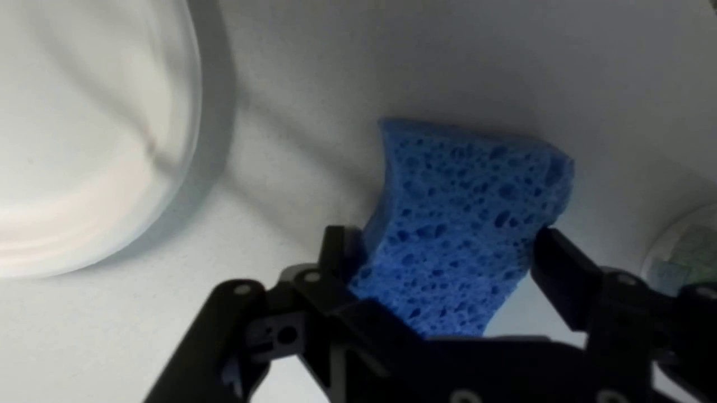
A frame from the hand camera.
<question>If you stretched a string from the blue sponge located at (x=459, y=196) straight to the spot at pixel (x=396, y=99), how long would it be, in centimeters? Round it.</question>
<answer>Estimated: 4 cm.</answer>
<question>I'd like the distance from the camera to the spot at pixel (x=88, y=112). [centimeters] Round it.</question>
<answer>Its depth is about 14 cm.</answer>
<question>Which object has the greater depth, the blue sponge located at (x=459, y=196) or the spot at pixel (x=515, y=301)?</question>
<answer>The spot at pixel (x=515, y=301), by depth.</answer>
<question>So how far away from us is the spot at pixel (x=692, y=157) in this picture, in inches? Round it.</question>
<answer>I'd say 7 in.</answer>
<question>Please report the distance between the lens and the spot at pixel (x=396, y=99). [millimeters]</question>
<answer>I'd estimate 145 mm.</answer>
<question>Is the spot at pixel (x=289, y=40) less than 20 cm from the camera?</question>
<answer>yes</answer>
